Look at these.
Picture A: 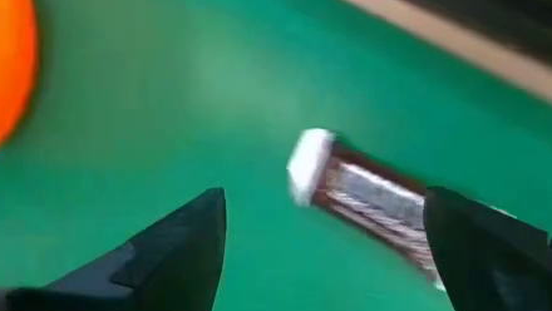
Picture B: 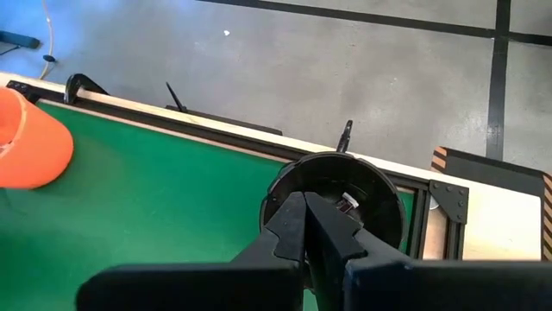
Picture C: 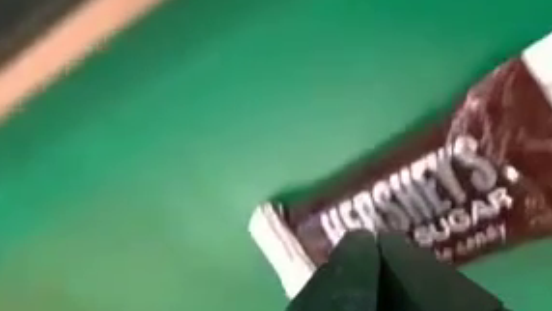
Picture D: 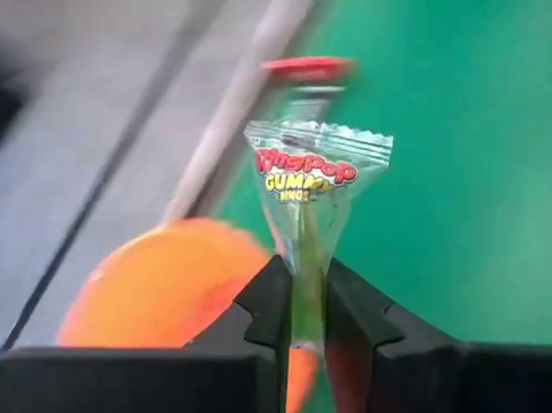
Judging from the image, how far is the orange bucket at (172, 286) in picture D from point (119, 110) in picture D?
Approximately 192.0 cm
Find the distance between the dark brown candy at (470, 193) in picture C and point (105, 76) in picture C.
Approximately 8.1 cm
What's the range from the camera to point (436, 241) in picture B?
Approximately 43.5 cm
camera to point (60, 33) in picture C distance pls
Approximately 13.8 cm
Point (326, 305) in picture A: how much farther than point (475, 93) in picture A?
Approximately 3.2 cm
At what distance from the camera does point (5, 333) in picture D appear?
Approximately 173.7 cm
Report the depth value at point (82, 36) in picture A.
Approximately 22.0 cm
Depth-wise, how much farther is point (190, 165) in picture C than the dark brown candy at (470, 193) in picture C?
Approximately 3.6 cm
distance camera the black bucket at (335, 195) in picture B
Approximately 47.2 cm
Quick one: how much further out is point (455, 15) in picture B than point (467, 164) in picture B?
Approximately 36.5 cm
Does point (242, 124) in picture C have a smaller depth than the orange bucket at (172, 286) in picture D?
Yes
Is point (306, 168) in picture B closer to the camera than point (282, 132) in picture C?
No
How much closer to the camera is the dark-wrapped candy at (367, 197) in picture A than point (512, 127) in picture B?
122.2 cm
